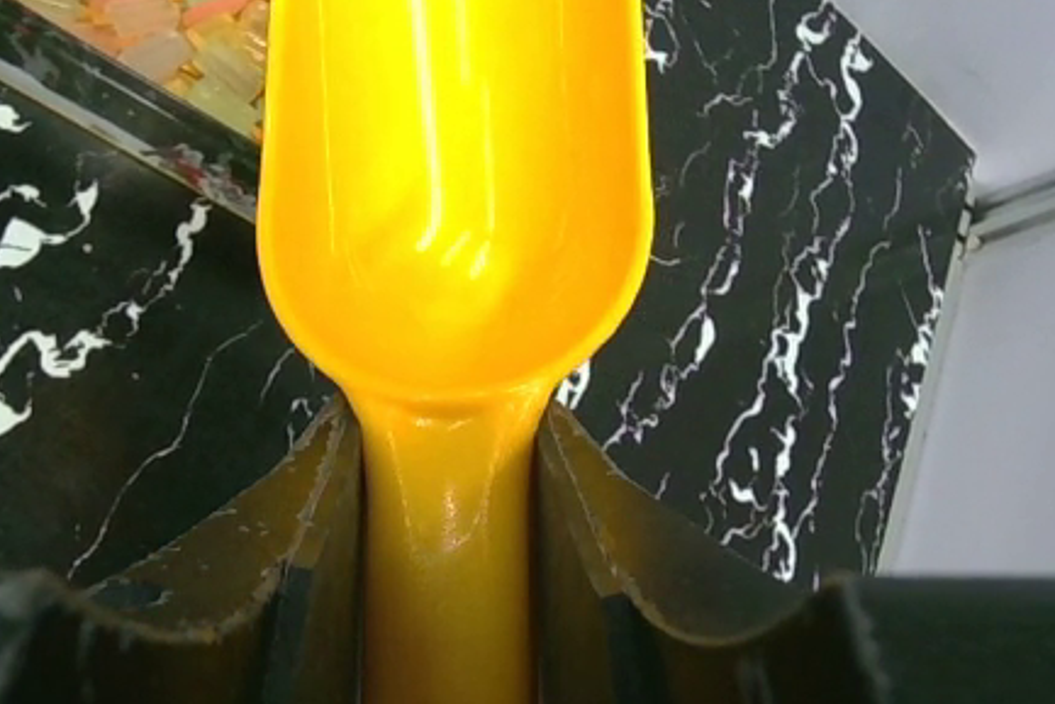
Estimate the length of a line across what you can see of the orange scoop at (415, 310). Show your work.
Actual size: about 5.0 cm
Endpoints: (274, 310), (627, 310)
Size in pixels = 627 - 274 = 353 px
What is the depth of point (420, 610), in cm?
12.2
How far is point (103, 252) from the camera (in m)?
0.35
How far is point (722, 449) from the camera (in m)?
0.47
